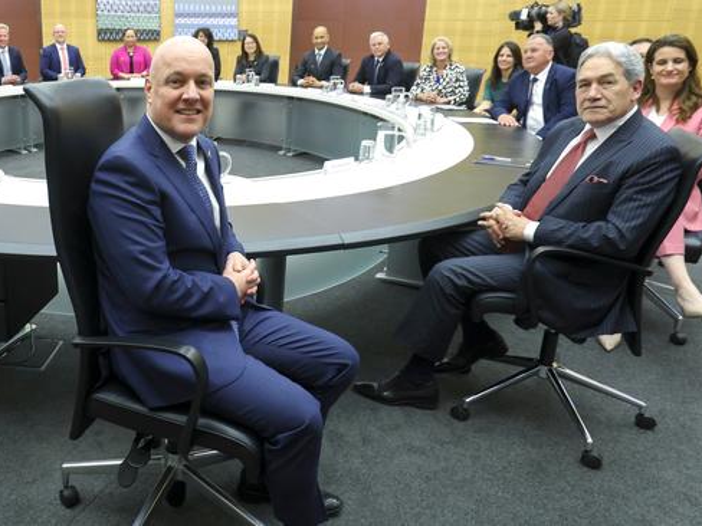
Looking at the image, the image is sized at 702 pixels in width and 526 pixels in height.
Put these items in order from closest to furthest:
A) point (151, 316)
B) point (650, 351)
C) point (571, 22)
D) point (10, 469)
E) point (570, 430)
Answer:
point (151, 316)
point (10, 469)
point (570, 430)
point (650, 351)
point (571, 22)

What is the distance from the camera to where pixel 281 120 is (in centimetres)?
712

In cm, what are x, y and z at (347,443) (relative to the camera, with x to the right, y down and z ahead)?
(-1, 60, 220)

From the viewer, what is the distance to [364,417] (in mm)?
2366

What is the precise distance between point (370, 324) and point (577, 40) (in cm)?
396

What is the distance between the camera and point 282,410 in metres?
1.43

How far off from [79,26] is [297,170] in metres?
4.47

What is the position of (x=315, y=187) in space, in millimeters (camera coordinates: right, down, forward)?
(-141, -302, 2647)

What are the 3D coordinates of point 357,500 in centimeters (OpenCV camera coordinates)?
(2, 69, 192)

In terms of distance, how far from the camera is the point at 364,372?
8.85ft

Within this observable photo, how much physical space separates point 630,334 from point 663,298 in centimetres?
162

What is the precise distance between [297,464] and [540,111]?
3.63 m

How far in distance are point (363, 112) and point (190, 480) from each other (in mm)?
4396

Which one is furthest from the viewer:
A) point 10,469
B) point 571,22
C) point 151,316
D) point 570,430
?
point 571,22

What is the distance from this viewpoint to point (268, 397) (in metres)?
1.44

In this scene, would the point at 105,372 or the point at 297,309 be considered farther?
the point at 297,309

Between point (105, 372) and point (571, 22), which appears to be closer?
point (105, 372)

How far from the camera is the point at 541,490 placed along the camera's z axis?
202 centimetres

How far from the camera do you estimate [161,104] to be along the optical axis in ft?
5.03

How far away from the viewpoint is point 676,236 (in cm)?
308

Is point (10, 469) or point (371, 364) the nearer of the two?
point (10, 469)

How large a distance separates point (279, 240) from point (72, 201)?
2.31ft

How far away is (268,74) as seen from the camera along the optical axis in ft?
24.7
